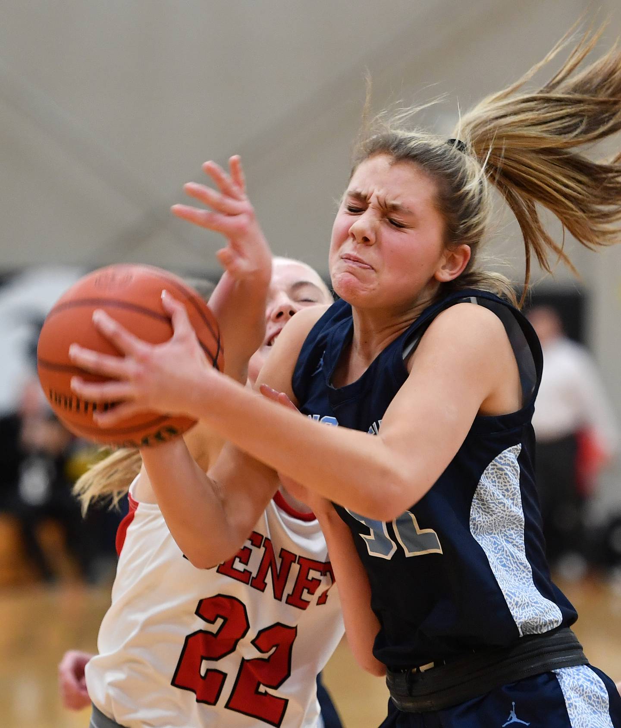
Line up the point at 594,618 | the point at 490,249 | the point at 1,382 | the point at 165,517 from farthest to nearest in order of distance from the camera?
1. the point at 1,382
2. the point at 594,618
3. the point at 490,249
4. the point at 165,517

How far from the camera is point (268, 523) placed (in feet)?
16.6

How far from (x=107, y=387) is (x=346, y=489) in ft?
1.47

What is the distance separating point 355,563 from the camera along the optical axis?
4418 millimetres

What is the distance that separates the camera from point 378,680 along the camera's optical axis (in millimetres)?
11422

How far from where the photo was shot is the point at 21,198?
20266 mm

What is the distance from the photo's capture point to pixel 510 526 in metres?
4.12

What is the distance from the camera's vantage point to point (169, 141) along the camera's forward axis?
20.8 m

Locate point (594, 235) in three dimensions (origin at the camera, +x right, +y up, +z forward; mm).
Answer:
(748, 340, 5051)

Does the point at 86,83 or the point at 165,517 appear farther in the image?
the point at 86,83

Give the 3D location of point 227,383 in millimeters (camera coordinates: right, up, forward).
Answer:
(-141, -34, 3268)

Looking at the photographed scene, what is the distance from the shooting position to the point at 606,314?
2180 centimetres

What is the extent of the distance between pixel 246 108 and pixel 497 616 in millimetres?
17546

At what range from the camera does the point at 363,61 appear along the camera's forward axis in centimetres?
2142

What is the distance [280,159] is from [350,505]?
18094 mm

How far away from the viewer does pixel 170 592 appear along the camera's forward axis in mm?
5020

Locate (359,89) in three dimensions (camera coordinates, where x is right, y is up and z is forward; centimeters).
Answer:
(55, 305, 2128)

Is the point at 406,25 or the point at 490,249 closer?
the point at 490,249

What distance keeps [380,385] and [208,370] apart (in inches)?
34.9

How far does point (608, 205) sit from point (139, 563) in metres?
1.57

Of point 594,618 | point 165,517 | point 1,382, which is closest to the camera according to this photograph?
point 165,517

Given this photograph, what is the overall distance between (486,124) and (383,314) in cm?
73

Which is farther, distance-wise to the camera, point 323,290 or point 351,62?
point 351,62
